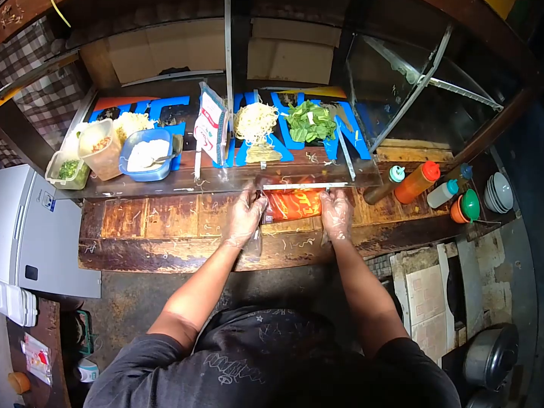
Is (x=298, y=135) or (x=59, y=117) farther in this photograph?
(x=59, y=117)

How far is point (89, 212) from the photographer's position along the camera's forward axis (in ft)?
1.841

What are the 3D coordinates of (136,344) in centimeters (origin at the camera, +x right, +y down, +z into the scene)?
(-19.3, 20.6, 25.2)

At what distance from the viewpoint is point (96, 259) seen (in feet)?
1.705

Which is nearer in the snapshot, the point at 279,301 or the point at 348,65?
the point at 348,65

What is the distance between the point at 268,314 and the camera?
1.330 ft

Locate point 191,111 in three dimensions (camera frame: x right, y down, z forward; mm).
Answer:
(-220, -253, 579)

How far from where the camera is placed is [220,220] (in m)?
0.611

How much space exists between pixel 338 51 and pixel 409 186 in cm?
48.0

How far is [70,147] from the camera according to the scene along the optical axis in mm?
450

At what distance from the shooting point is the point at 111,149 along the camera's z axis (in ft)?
1.379

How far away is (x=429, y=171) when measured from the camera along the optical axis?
1.775 feet

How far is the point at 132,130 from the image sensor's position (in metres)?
0.493

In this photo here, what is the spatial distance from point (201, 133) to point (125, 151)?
0.627 feet

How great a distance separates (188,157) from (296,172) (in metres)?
0.264

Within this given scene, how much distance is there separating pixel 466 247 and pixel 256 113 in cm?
125.8

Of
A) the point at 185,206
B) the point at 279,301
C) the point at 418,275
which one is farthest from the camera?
the point at 279,301

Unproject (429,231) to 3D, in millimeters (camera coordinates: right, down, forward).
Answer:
(551, 101, 680)

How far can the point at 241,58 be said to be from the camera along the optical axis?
0.621m

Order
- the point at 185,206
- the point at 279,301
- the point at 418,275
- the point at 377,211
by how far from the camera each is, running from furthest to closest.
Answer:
the point at 279,301
the point at 418,275
the point at 377,211
the point at 185,206

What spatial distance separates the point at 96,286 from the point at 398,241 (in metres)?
1.717

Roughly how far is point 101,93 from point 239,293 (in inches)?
50.06

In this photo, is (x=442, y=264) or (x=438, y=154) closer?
(x=438, y=154)
